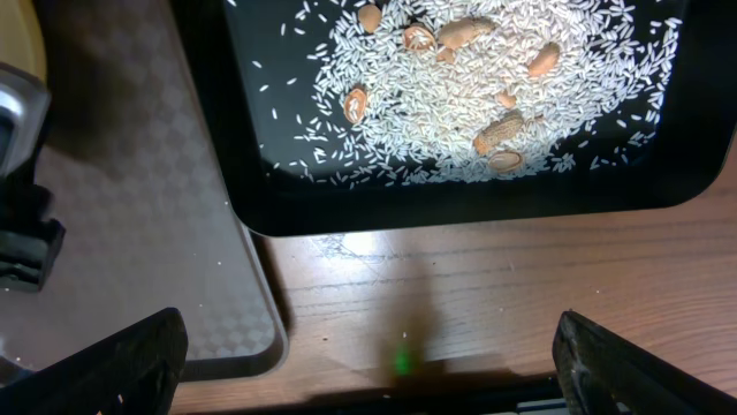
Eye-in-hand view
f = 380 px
fingertip approach distance the black tray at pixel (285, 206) - 158mm
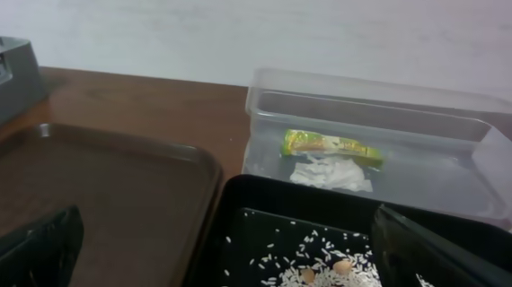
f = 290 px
fingertip approach distance the yellow-green wrapper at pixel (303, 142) - 257mm
